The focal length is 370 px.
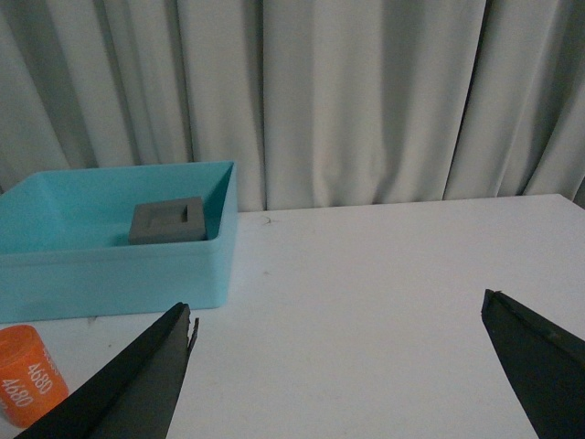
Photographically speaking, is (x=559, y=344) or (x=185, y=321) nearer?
(x=559, y=344)

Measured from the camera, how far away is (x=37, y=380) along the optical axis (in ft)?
1.000

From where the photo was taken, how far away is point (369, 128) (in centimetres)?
57.8

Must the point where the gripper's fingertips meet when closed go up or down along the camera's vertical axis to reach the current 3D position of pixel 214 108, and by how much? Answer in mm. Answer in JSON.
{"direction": "up", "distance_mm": 195}

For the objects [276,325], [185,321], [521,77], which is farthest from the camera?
[521,77]

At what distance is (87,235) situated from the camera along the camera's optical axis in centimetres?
58.5

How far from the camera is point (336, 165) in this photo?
614mm

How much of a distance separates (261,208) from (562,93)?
1.699ft

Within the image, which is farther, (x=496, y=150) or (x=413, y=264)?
(x=496, y=150)

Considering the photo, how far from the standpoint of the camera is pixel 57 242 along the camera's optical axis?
0.570 m

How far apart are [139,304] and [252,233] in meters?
0.208

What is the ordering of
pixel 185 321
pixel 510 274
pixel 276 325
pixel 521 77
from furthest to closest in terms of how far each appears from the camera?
pixel 521 77 > pixel 510 274 > pixel 276 325 > pixel 185 321

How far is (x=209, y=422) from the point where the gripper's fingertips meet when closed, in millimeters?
278

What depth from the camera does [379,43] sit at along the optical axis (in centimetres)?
51.8

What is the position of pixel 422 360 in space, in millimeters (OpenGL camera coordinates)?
(131, -139, -367)

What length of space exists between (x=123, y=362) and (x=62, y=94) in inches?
23.38

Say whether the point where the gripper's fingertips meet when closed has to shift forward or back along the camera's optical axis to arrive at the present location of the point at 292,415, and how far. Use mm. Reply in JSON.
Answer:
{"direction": "forward", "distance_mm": 222}

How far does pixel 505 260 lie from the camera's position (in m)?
0.502

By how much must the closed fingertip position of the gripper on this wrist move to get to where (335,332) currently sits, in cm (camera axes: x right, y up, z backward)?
(4.0, -9.8, -30.3)

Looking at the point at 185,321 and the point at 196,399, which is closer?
the point at 185,321

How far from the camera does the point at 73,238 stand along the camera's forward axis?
58.1 centimetres

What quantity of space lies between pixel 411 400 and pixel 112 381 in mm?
325

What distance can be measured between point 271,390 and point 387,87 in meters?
0.452

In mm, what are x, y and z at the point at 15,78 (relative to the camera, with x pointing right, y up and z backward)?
(-391, 205, -507)

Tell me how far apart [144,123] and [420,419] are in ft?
1.689

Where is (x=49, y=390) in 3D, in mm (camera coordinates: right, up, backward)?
(-215, -148, -318)

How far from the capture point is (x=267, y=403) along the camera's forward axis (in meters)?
0.332
